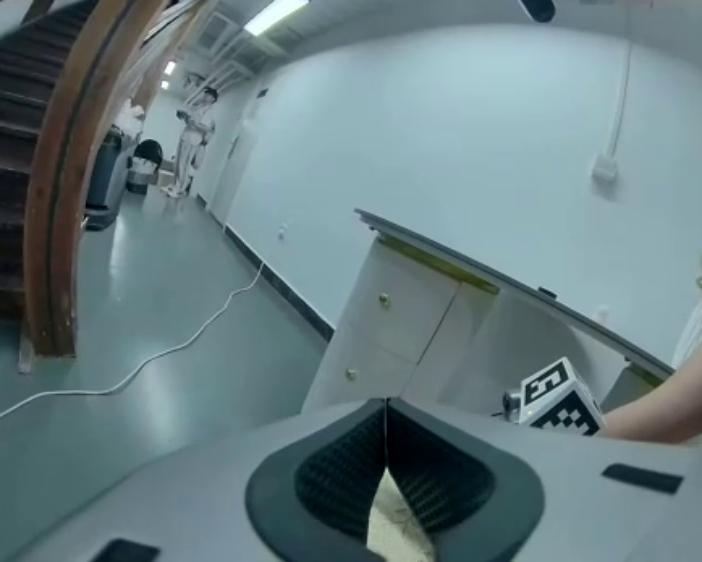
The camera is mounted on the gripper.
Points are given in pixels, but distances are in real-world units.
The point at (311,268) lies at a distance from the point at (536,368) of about 133.6 cm.
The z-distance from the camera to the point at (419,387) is 57.7 cm.
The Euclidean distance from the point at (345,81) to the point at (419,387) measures 212.0 cm.
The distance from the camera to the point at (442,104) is 106.7 cm.
